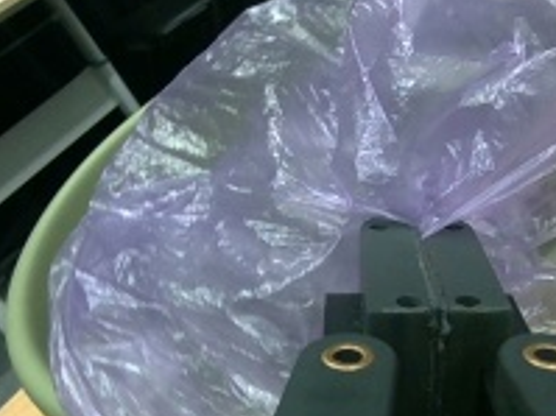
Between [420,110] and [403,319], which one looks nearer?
[403,319]

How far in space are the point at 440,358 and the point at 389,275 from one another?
0.02 meters

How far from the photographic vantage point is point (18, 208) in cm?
217.8

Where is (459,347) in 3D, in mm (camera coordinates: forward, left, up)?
(82, -26, -20)

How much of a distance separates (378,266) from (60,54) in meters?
2.25

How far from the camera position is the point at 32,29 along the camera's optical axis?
2.08 m

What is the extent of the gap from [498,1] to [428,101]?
40 millimetres

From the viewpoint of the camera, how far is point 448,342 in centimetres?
8.3

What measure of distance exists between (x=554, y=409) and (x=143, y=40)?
6.687 feet

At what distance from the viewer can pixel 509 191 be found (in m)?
0.13

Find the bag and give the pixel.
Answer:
(331, 129)

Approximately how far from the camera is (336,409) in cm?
6.5

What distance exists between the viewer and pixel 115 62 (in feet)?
7.07

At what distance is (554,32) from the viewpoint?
14.8 centimetres

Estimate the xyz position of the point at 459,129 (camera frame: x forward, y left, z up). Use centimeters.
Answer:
(13.4, -4.1, 1.8)

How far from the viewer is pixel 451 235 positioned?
4.53 inches

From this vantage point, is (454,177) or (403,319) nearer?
(403,319)
